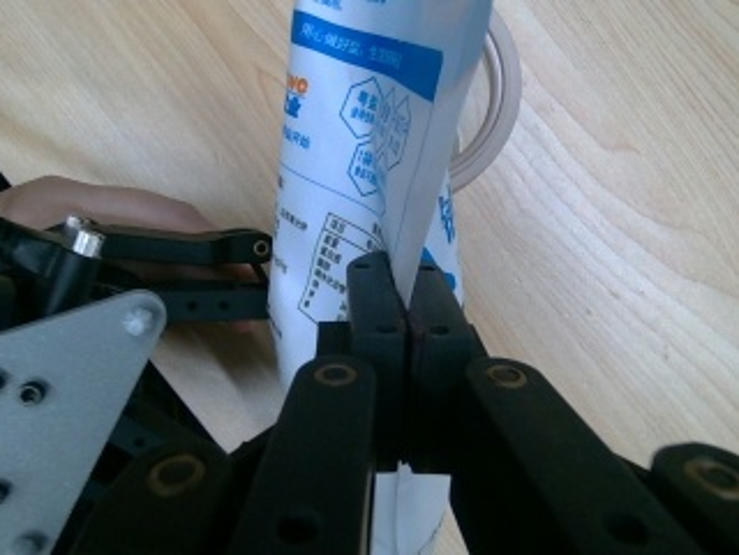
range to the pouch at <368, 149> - 0.127 meters
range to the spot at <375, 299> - 0.093 meters
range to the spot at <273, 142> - 0.258 meters
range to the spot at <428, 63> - 0.097 meters
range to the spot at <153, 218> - 0.191 meters
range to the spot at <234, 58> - 0.256 meters
